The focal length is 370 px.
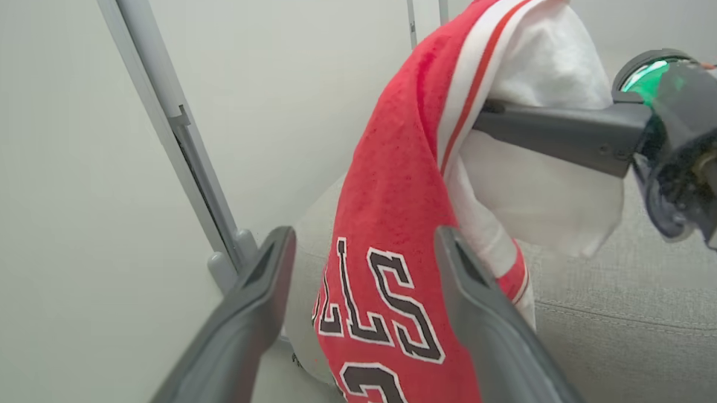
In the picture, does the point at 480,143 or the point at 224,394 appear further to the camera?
the point at 480,143

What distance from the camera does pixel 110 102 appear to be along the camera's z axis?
51.2 cm

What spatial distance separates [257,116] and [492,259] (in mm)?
681

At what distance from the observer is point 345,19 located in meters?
1.027

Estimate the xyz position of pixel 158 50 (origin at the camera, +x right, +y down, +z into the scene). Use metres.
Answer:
(-0.306, -0.232, 0.568)

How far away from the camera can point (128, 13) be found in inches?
20.78

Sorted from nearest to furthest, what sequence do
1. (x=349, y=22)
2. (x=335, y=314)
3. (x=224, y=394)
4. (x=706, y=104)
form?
1. (x=224, y=394)
2. (x=706, y=104)
3. (x=335, y=314)
4. (x=349, y=22)

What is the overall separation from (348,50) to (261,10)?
351mm

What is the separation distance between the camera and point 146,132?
56.0 centimetres

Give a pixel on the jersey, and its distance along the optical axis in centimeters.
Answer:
[390, 200], 16.5 centimeters

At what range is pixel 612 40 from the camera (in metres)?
1.134

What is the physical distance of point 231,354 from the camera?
0.223 ft

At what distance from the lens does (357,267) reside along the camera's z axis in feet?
0.602

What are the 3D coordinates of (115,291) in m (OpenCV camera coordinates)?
(-0.349, 0.129, 0.527)

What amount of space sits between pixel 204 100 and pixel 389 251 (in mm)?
587

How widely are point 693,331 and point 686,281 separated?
43 millimetres

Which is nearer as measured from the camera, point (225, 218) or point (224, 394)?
point (224, 394)

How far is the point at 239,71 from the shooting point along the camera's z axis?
0.708 m
